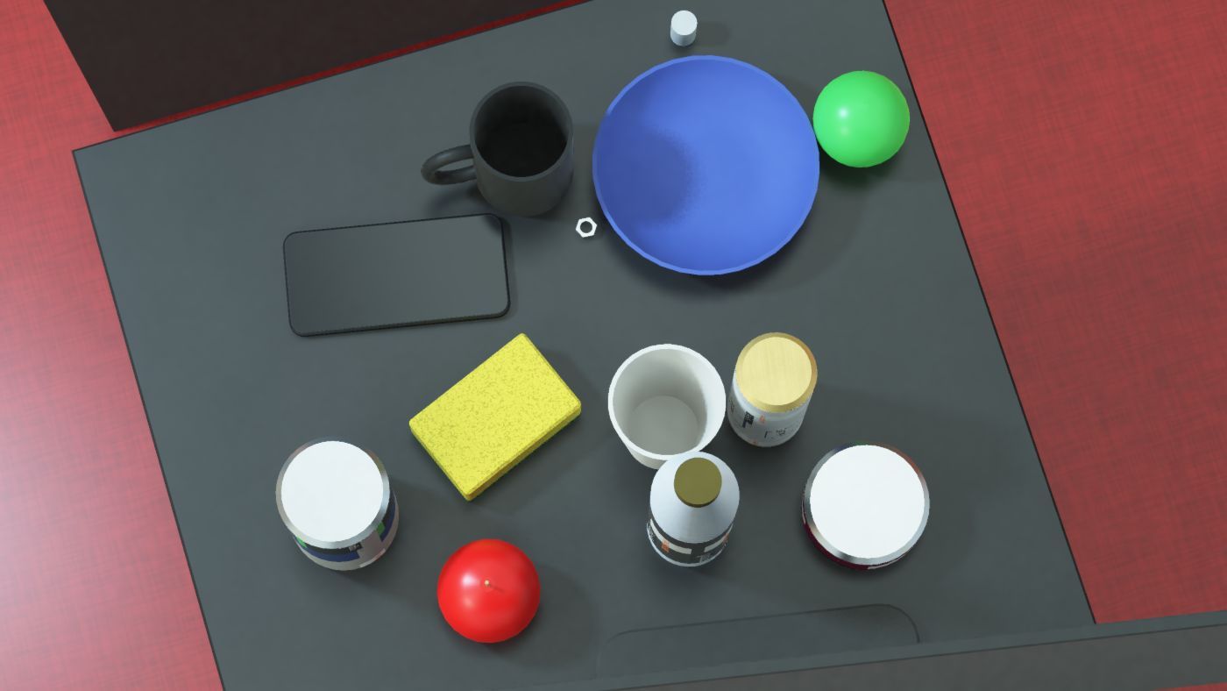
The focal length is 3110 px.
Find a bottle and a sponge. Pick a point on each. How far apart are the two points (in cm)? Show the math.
Bottle: pixel (691, 508), depth ≈ 196.8 cm
Sponge: pixel (495, 417), depth ≈ 210.7 cm
Difference across the image ≈ 14.0 cm
Depth difference = 210.7 - 196.8 = 13.9 cm
Distance = √(difference across the image² + depth difference²) = √(14.0² + 13.9²) = 19.7 cm
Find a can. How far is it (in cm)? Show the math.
Pixel: (865, 505)
Opposite edges: (836, 563), (894, 447)
Size in the image = √((894 - 836)² + (563 - 447)²) = 130 px
Real size ≈ 8.8 cm
Distance = focal length × real size / size in the image = 3110 × 8.8 / 130 = 210.5 cm
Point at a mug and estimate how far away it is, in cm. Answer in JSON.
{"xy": [514, 150], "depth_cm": 217.8}
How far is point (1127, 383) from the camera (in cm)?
279.6
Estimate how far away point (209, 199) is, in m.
2.17
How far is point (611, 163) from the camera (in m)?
2.16
